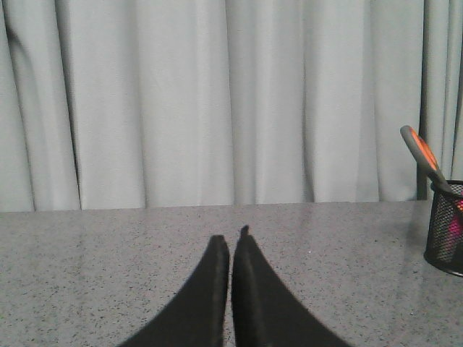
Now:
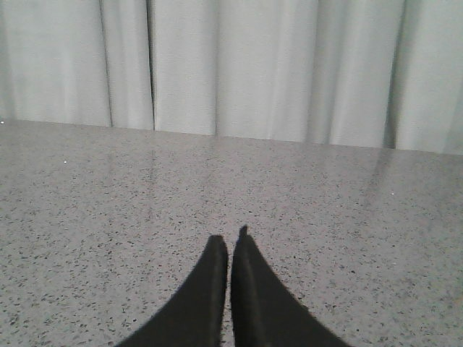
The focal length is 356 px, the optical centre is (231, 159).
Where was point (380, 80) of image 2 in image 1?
[292, 142]
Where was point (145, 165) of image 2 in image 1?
[68, 254]
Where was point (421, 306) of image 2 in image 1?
out of view
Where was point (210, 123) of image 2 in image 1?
[138, 196]
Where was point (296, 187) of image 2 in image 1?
hidden
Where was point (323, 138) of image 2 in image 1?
[249, 199]
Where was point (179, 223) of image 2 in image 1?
[101, 319]
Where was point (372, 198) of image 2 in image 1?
[292, 259]
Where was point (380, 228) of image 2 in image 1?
[297, 291]
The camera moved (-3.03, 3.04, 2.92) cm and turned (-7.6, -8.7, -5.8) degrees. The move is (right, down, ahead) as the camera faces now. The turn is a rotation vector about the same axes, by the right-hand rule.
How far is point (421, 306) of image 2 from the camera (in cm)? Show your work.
Same point in image 1: out of view, so can't triangulate
Estimated depth ≈ 25.2 cm
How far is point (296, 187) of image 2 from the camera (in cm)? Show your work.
Same point in image 1: hidden, so can't triangulate
Estimated depth ≈ 43.2 cm
